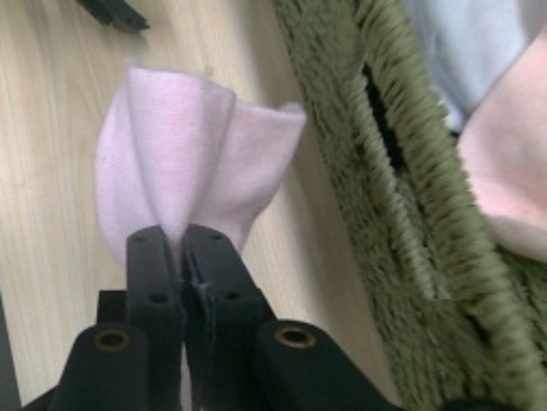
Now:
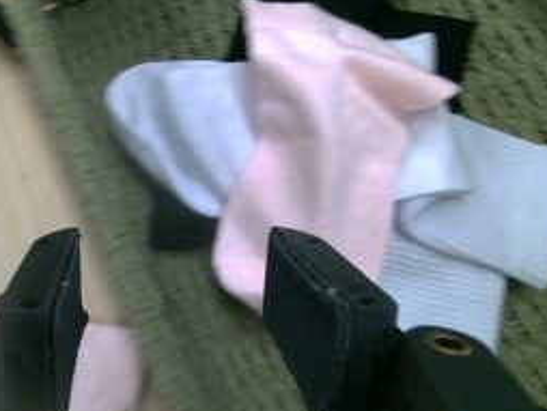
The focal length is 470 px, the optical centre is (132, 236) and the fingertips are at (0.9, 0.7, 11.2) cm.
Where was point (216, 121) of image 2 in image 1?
[482, 11]
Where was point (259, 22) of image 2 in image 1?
out of view
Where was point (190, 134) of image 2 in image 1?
[446, 25]
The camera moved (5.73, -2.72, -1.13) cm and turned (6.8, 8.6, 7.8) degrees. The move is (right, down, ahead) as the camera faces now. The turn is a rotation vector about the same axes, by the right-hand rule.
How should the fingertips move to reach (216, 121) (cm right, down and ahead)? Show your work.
In image 1: (482, 11)
Lens distortion: small
With the camera's turn undone = (482, 11) rotated by (-6.8, -8.6, -7.8) degrees = (345, 57)
Disparity in x = 345 - 216 = 129 px
Pixels from centre = 345 - 132 = 213 px
Depth = (focal length * move right - pixels from centre * move ahead) / disparity = (470 * 5.73 - 213 * (-1.13)) / 129 = (2693.1 - (-240.69)) / 129 = 2933.79 / 129 = 22.7 cm
Right of the camera = (x - centre x) * depth / focal length = (216 - 132) * 22.7 / 470 = 4.1 cm
Down from the camera = (y - centre y) * depth / focal length = (121 - 236) * 22.7 / 470 = -5.6 cm
From the fingertips = (right, down, depth) - fingertips = (4.1, -5.6, 22.7) - (0.9, 0.7, 11.2) = (3.2, -6.3, 11.5) cm
Would closing now pinch that exact spot? no
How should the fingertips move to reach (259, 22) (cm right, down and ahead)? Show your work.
In image 1: out of view, so can't triangulate
Depth by eye ~ 20.5 cm
Right of the camera = (x - centre x) * depth / focal length = (259 - 132) * 20.5 / 470 = 5.5 cm
Down from the camera = (y - centre y) * depth / focal length = (22 - 236) * 20.5 / 470 = -9.3 cm
From the fingertips = (right, down, depth) - fingertips = (5.5, -9.3, 20.5) - (0.9, 0.7, 11.2) = (4.6, -10.0, 9.3) cm
Would closing now pinch that exact spot? no
